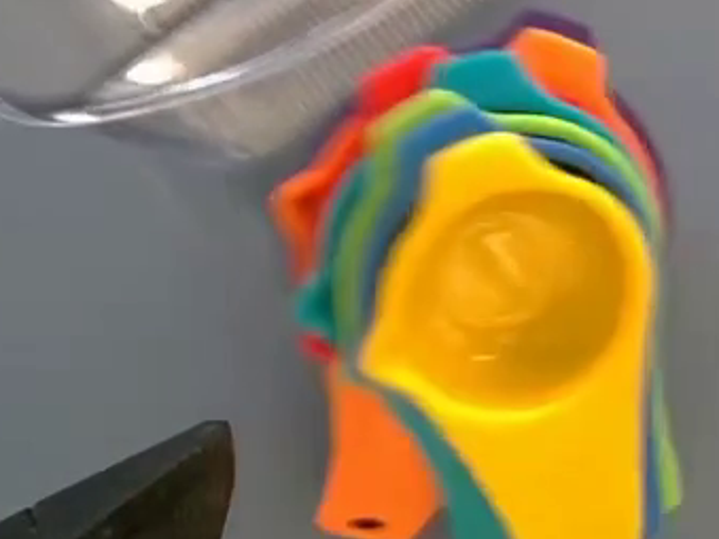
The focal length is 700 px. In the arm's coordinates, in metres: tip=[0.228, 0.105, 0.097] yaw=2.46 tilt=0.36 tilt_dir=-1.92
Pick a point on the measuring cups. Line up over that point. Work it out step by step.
Measuring cups: at (495, 323)
Spot straight below the gripper: (513, 433)
Offset right in the picture ≈ -0.004 m
Offset up in the picture ≈ 0.022 m
Picture right, in the arm's axes = (cos(yaw), sin(yaw)) = (cos(2.46), sin(2.46)) = (-0.777, 0.630)
Picture up, in the arm's axes = (-sin(yaw), cos(yaw)) = (-0.630, -0.777)
Move = offset right × picture right + offset up × picture up = -0.004 × (-0.777, 0.630) + 0.022 × (-0.630, -0.777) = (-0.011, -0.020) m
Goal = tip + move = (0.228, 0.105) + (-0.011, -0.020) = (0.217, 0.085) m
Length of the move = √((-0.011)² + (-0.020)²) = 0.023 m
Lined up before moving (within 0.02 m)? 0.023 ≥ 0.02, so no
